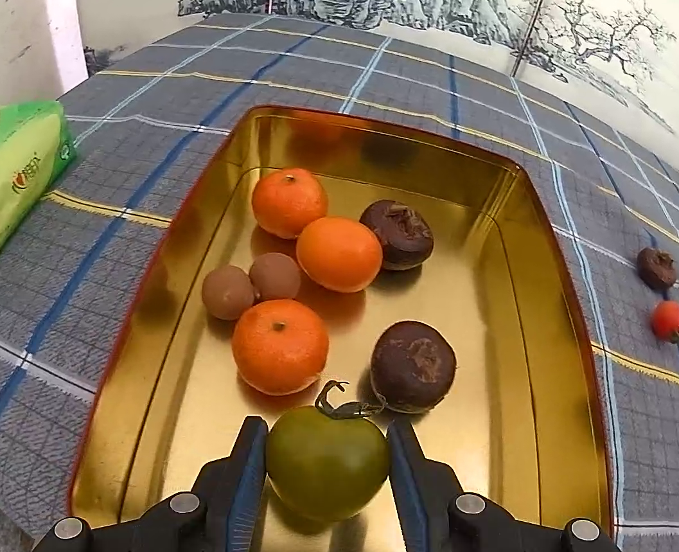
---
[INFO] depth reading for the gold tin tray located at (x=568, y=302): 0.163m
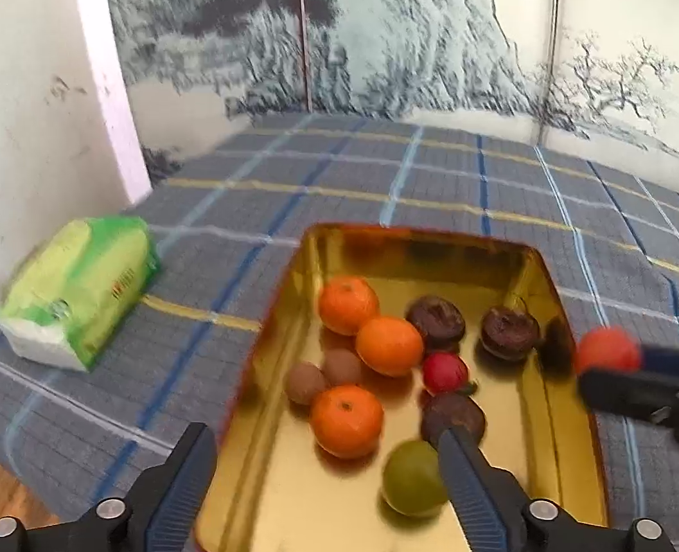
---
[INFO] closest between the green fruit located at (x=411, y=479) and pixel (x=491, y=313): The green fruit located at (x=411, y=479)
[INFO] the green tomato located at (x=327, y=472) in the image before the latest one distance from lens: 0.099m
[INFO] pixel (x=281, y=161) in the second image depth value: 0.536m
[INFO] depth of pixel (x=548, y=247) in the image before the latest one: 0.189m
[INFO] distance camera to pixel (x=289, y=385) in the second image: 0.218m
